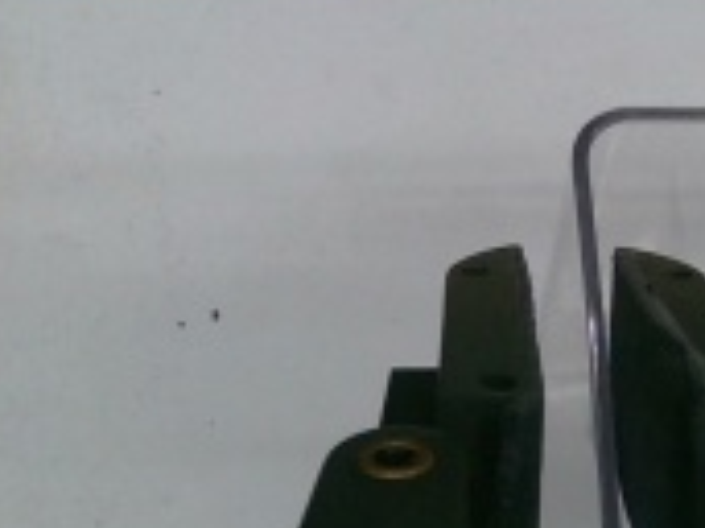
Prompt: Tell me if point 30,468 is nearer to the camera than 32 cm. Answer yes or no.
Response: yes

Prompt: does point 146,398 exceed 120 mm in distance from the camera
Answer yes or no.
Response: yes

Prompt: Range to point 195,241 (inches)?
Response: 8.9 in

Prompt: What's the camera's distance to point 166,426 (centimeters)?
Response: 20.6 cm

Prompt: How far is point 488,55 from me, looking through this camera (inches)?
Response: 9.5 in

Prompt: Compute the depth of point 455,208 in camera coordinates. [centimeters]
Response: 22.3 cm

